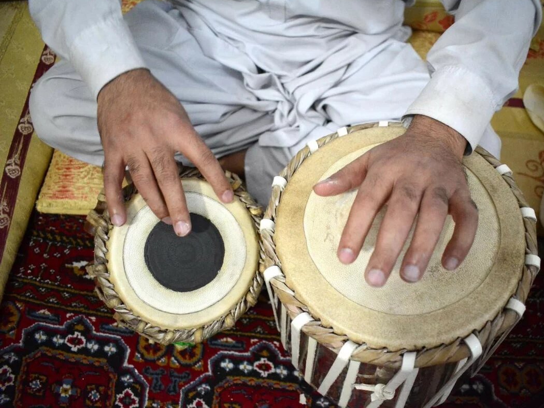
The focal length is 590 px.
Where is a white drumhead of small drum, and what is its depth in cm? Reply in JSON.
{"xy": [195, 299], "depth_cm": 62.9}
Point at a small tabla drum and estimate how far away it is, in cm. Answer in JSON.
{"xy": [180, 265], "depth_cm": 63.3}
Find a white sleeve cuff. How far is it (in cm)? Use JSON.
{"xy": [457, 102], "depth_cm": 61.0}
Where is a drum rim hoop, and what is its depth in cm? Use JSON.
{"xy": [383, 353], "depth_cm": 53.2}
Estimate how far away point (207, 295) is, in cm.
63.1
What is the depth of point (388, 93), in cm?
74.6
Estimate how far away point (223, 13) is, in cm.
76.7
